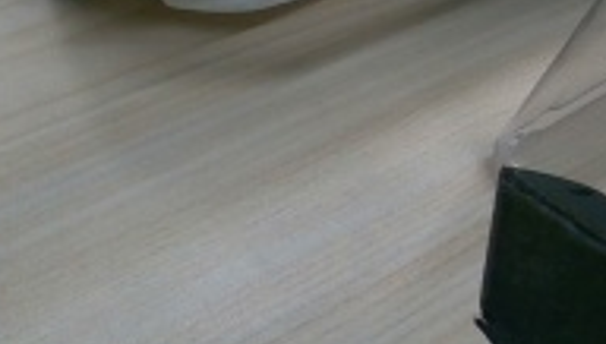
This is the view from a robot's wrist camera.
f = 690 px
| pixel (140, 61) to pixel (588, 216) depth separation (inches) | 4 |
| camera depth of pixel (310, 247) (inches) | 6 |
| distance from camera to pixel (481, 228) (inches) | 7 |
